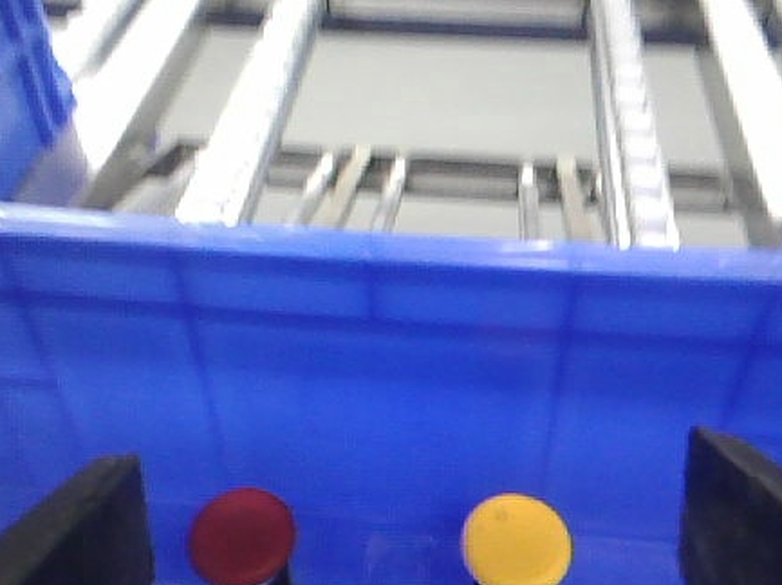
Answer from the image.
- What does the dark red domed cap measure across in inches?
- approximately 1.5 inches
- How far apart are the yellow button at (515,540) and the dark red domed cap at (242,537) in real space, point to point in inches?
- approximately 3.8 inches
